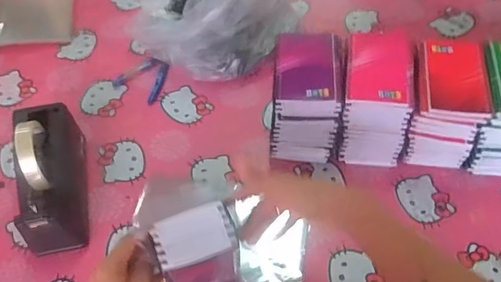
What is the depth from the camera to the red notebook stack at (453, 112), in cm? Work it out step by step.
Edges: (461, 40), (443, 168)
Actual span across the line of sight: about 19.6 cm
Span in pixels = sqrt((461 - 443)^2 + (168 - 40)^2) = 129 px
Focal length: about 450 px
Distance = focal length * actual span / span in pixels = 450 * 19.6 / 129 = 68.4 cm
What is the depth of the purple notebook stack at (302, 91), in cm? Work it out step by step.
Edges: (311, 34), (304, 163)
Actual span across the line of sight: about 19.8 cm
Span in pixels = sqrt((311 - 304)^2 + (163 - 34)^2) = 129 px
Distance = focal length * actual span / span in pixels = 450 * 19.8 / 129 = 69.1 cm
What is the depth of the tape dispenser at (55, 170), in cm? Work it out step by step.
Edges: (47, 105), (52, 254)
Actual span across the line of sight: about 21.2 cm
Span in pixels = sqrt((52 - 47)^2 + (254 - 105)^2) = 149 px
Distance = focal length * actual span / span in pixels = 450 * 21.2 / 149 = 64.0 cm
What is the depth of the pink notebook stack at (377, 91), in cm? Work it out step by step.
Edges: (385, 33), (373, 166)
Actual span across the line of sight: about 20.6 cm
Span in pixels = sqrt((385 - 373)^2 + (166 - 33)^2) = 134 px
Distance = focal length * actual span / span in pixels = 450 * 20.6 / 134 = 69.2 cm
